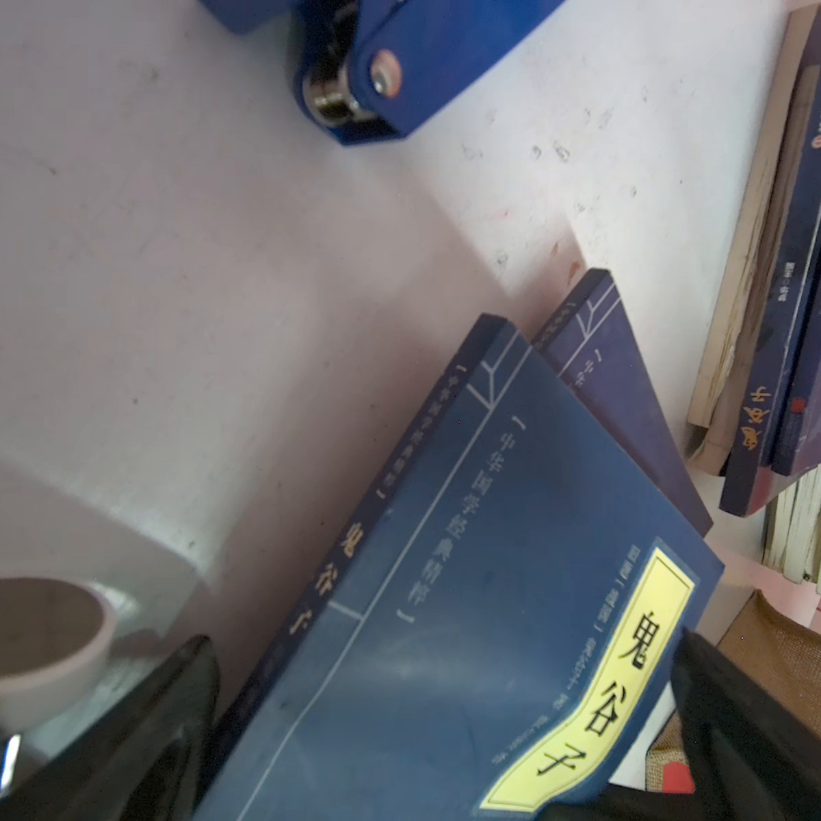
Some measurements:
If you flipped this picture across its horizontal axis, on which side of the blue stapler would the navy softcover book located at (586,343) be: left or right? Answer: right
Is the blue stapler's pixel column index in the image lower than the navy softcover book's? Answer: yes
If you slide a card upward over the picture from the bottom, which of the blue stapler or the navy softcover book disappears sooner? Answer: the navy softcover book
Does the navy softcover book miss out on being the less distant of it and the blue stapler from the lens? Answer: yes
